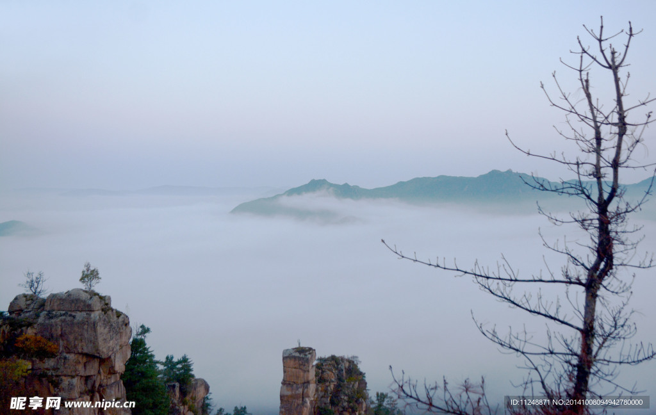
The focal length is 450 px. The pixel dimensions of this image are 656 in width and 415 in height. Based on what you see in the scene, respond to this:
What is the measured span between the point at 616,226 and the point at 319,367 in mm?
23934

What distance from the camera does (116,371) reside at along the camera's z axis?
1655 cm

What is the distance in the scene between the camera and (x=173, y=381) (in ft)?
76.9

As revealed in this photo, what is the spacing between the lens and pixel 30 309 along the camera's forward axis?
52.5 feet

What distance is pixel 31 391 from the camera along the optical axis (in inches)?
581

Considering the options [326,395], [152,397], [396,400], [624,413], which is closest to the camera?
[396,400]

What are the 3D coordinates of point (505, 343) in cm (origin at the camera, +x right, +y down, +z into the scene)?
(267, 205, 674)

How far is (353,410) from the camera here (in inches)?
1060

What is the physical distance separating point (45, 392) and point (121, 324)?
3059mm

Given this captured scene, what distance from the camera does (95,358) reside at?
15.8m

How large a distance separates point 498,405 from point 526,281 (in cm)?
186

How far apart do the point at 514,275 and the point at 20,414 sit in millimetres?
15281

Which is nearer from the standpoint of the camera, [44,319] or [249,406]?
[44,319]

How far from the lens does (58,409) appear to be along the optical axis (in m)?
14.8

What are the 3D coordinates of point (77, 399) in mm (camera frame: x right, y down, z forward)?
(-8508, 6525, 15227)

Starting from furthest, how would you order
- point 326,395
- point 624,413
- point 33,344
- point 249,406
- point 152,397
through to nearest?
point 249,406, point 326,395, point 152,397, point 33,344, point 624,413

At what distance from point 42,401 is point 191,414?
30.1 feet

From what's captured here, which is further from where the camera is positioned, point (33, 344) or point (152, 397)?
point (152, 397)

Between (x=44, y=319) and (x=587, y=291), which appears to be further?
(x=44, y=319)

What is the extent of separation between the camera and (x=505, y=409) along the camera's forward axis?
6.25 metres

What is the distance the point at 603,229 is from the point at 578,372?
204 centimetres

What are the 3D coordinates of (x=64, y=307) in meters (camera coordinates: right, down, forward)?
(-9.25, 3.52, 15.71)

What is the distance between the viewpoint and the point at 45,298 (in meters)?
16.4
